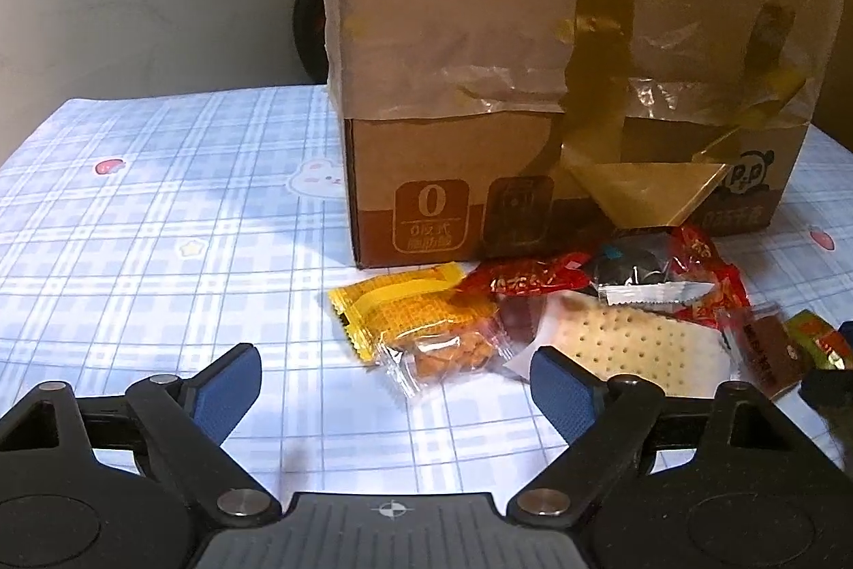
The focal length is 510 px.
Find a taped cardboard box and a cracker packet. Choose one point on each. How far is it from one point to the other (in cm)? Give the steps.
Taped cardboard box: at (580, 33), depth ~ 18.3 cm
Cracker packet: at (413, 325), depth ~ 21.1 cm
Difference in the image plane ~ 13.6 cm
Depth difference = 21.1 - 18.3 = 2.8 cm
Straight-line distance = sqrt(difference in the image plane**2 + depth difference**2) = sqrt(13.6**2 + 2.8**2) = 13.9 cm
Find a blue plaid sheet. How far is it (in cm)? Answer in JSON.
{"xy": [144, 236], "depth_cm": 27.8}
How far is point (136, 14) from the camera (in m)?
0.82
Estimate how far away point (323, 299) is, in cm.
23.9
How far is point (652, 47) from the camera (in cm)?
18.5
